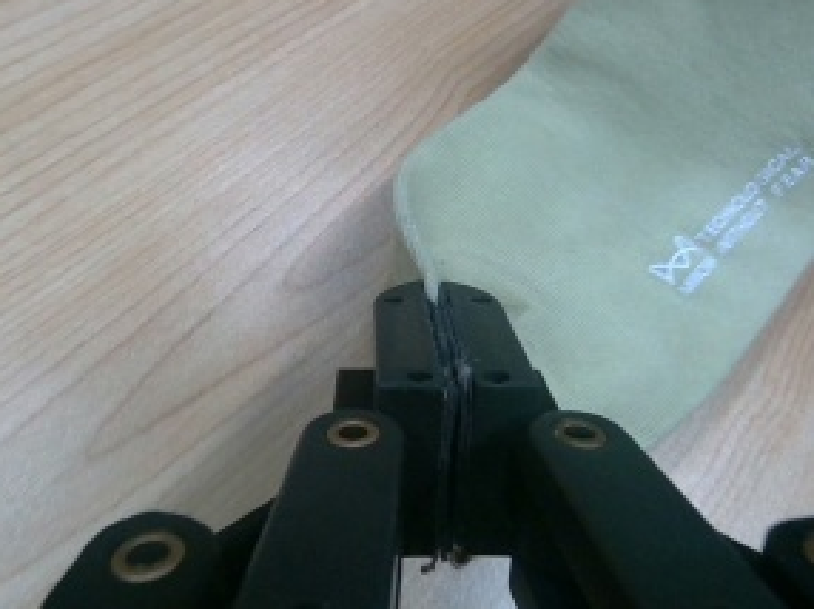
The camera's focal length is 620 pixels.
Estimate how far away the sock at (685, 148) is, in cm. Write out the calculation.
Actual span ≈ 8.6 cm
Edge pixels: (552, 34), (811, 257)
Span in the image = sqrt((811 - 552)^2 + (257 - 34)^2) = 342 px
Depth = focal length * actual span / span in the image = 620 * 8.6 / 342 = 15.6 cm
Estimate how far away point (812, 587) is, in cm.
5.3
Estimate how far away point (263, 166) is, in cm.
14.7
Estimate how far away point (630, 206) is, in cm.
14.5
